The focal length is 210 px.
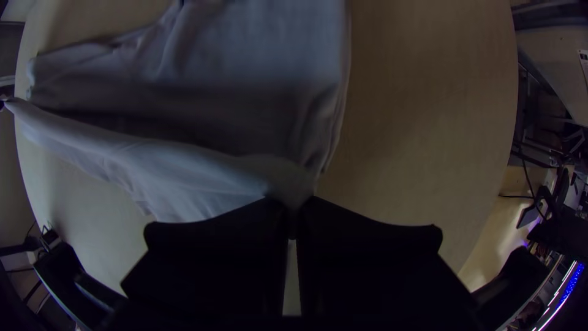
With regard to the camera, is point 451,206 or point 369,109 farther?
point 451,206

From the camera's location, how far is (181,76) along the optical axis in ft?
0.458

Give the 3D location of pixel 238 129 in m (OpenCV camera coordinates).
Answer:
(-0.040, -0.008, 0.152)

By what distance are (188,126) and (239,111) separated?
0.147 ft

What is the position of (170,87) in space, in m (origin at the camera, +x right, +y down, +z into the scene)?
(-0.096, -0.041, 0.142)

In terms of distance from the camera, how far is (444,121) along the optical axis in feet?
0.576

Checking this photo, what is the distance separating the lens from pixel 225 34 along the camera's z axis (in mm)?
133

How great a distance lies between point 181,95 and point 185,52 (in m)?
0.033

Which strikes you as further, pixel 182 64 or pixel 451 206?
pixel 451 206

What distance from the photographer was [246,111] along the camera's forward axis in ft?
0.488

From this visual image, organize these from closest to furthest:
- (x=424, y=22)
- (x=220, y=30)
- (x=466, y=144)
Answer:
(x=220, y=30)
(x=424, y=22)
(x=466, y=144)

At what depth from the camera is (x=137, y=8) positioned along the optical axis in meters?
0.144

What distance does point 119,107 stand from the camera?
0.147 meters

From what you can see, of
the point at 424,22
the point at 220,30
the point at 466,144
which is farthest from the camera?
the point at 466,144

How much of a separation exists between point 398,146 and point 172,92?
20.2cm

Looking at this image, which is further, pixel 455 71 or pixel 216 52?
pixel 455 71

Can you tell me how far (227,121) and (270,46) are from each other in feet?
0.204

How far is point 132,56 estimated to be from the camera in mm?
136

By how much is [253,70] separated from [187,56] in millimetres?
54

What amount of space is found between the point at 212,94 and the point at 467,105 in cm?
25.5

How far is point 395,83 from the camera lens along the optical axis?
168mm

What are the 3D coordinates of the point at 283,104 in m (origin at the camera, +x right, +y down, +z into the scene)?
(-0.006, -0.025, 0.147)

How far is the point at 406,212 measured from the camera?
0.197m
